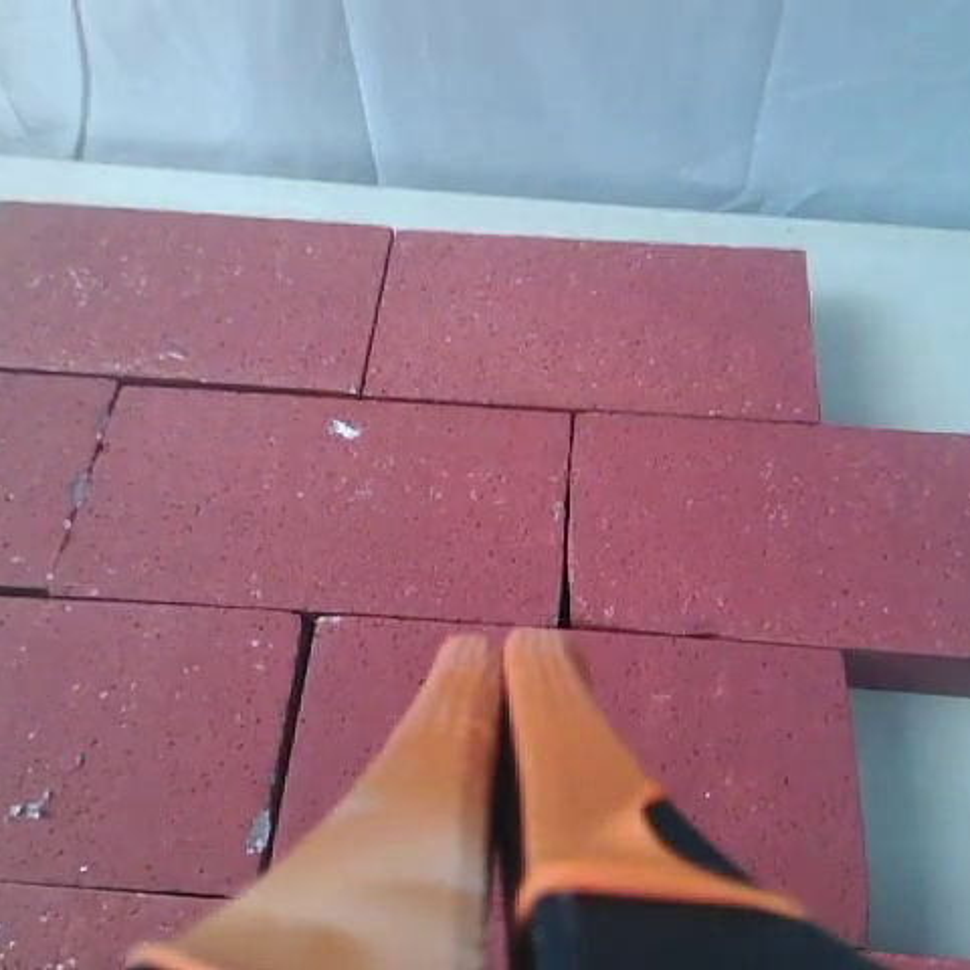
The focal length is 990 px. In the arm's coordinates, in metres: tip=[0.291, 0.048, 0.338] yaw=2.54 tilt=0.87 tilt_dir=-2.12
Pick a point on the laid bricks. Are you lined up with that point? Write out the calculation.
Laid bricks: pixel (324, 508)
Spot straight below the gripper: (537, 912)
Offset right in the image ≈ -0.105 m
Offset up in the image ≈ 0.179 m
Image right, in the arm's axes = (cos(yaw), sin(yaw)) = (cos(2.54), sin(2.54)) = (-0.824, 0.566)
Image up, in the arm's axes = (-sin(yaw), cos(yaw)) = (-0.566, -0.824)
Move = offset right × image right + offset up × image up = -0.105 × (-0.824, 0.566) + 0.179 × (-0.566, -0.824) = (-0.015, -0.207) m
New position = tip + move = (0.291, 0.048) + (-0.015, -0.207) = (0.276, -0.159) m
Length of the move = √((-0.015)² + (-0.207)²) = 0.208 m
Lined up (within 0.02 m)? 0.208 ≥ 0.02, so no
